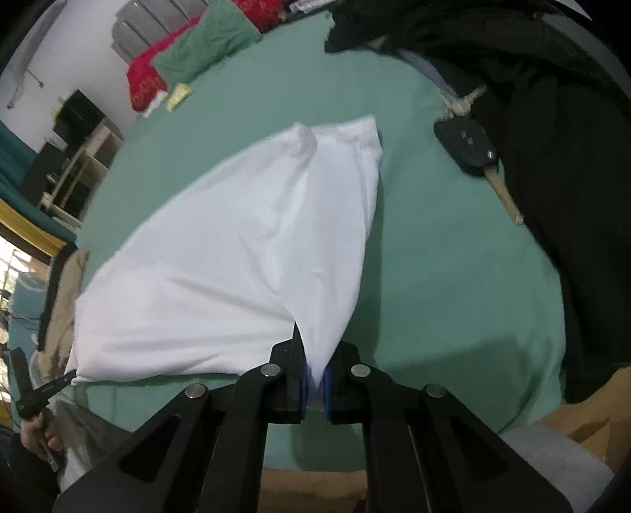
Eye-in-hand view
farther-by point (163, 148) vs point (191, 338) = 260 mm.
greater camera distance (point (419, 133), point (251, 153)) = Point (251, 153).
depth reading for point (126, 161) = 610 mm.
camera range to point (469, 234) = 122 mm.
